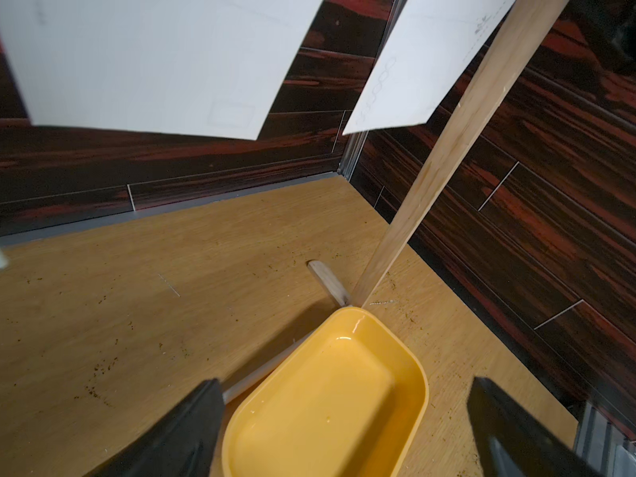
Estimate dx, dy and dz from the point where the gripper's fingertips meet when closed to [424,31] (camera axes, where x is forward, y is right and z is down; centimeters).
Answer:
(6.4, 5.7, -16.9)

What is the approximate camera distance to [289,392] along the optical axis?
350 millimetres

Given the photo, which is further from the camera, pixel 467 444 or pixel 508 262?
pixel 508 262

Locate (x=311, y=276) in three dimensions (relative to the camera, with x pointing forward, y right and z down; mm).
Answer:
(487, -10, 65)

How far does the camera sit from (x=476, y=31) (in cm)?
18.3

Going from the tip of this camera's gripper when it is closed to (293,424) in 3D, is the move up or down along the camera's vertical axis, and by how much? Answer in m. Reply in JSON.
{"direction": "down", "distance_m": 0.162}

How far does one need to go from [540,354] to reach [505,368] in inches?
4.11

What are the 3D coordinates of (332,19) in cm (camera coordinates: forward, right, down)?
(46.5, 2.8, -35.4)

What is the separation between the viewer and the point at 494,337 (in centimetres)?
50.3

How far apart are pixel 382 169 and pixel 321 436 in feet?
1.788

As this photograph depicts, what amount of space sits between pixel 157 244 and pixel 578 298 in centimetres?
71.0

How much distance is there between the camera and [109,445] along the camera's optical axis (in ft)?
0.945

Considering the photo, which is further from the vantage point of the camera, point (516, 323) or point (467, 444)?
point (516, 323)

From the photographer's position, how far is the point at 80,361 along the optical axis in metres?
0.329

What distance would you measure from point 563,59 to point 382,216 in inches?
17.30

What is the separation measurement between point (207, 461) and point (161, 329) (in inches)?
13.21

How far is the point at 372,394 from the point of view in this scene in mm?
373

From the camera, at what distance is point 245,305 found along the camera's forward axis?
420 mm

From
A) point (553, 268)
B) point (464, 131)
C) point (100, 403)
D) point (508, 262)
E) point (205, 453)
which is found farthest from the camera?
point (508, 262)

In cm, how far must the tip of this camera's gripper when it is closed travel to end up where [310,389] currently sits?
29.8

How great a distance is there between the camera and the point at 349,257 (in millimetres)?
540

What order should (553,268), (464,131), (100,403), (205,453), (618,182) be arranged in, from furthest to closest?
(553,268)
(618,182)
(100,403)
(464,131)
(205,453)

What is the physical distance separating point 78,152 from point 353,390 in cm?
48.7

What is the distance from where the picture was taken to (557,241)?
16.68 inches

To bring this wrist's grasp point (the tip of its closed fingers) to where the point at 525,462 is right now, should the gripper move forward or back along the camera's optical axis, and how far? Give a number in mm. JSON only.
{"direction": "back", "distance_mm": 23}

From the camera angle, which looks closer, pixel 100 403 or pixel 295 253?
pixel 100 403

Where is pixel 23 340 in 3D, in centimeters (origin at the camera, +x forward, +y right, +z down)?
(33.0, -33.0, 10.8)
